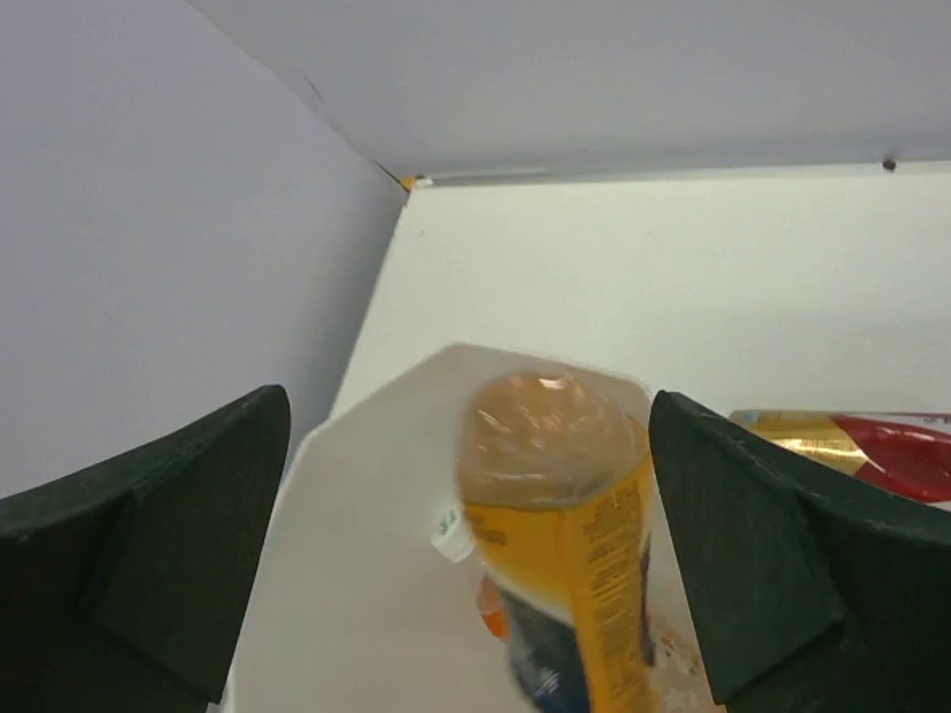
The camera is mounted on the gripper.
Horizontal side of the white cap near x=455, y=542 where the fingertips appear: right
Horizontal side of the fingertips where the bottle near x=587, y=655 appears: right
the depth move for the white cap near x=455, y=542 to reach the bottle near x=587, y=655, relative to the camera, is closer
